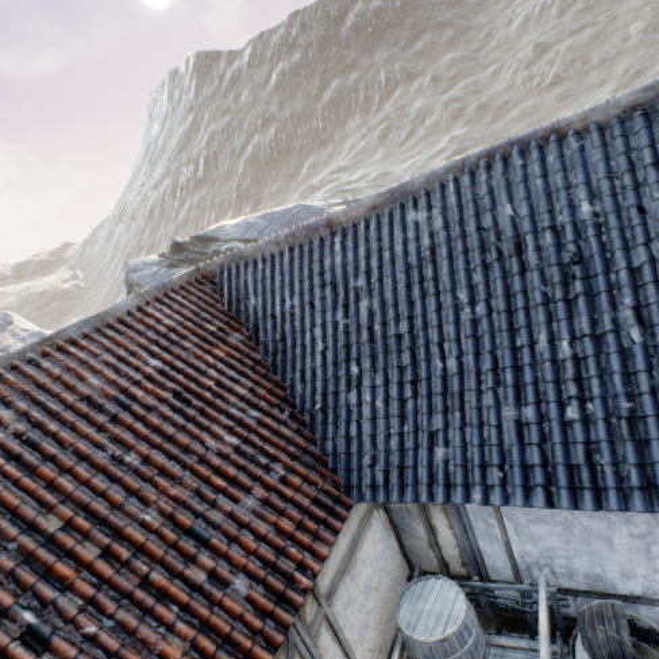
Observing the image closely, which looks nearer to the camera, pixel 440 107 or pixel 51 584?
pixel 51 584

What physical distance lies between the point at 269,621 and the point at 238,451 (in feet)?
6.19

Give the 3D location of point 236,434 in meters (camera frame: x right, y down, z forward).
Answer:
(-1.15, 1.32, 5.29)

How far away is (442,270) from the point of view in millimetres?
5232

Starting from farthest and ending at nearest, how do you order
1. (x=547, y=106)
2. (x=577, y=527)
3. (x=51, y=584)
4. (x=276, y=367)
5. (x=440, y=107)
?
(x=440, y=107) > (x=547, y=106) > (x=276, y=367) > (x=577, y=527) > (x=51, y=584)

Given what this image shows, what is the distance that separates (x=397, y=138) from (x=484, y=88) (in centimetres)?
1352

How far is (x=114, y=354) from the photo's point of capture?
5672 millimetres

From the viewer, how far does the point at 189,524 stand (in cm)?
417

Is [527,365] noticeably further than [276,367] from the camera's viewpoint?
No

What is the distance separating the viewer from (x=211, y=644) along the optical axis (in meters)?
3.43

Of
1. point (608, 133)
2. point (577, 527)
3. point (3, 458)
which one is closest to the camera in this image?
point (3, 458)

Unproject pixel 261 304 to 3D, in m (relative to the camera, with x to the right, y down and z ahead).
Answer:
(-1.06, -0.36, 6.82)

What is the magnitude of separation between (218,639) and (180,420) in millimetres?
2399

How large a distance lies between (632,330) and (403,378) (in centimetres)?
233

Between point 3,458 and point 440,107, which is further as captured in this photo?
point 440,107

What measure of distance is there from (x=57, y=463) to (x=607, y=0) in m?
84.5

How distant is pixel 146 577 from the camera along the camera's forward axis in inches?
145

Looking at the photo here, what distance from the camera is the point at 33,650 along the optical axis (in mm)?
3096

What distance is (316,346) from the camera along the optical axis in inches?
239

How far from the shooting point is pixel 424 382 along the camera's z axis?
4950 millimetres

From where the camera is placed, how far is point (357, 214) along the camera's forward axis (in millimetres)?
6142

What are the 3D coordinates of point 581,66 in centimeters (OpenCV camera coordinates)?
(2934, -3028, 5281)

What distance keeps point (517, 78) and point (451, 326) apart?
68.4 m
